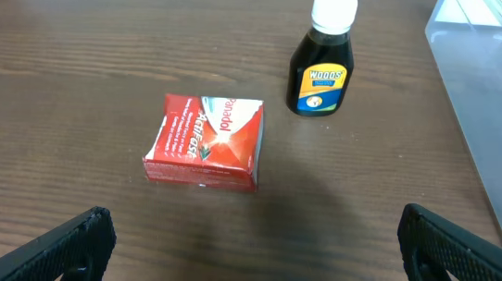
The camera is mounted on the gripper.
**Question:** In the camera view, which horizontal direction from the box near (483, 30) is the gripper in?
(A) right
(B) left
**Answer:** (B) left

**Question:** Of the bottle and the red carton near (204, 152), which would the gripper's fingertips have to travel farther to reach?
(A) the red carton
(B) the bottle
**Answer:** (B) the bottle

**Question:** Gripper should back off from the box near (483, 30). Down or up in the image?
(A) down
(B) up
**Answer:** (A) down

